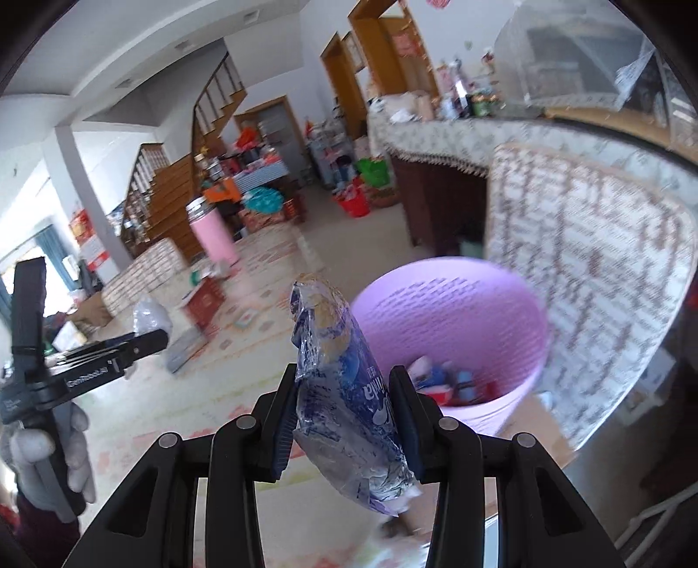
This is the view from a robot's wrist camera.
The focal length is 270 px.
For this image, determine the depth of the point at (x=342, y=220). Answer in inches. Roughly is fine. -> 108 in.
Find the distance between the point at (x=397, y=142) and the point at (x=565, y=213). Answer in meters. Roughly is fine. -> 1.22 m.
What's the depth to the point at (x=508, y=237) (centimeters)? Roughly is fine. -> 43 cm.
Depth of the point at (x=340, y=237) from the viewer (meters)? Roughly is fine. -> 2.41 m.
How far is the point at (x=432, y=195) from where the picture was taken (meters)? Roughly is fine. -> 1.32 m.
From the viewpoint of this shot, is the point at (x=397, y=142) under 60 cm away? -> No.
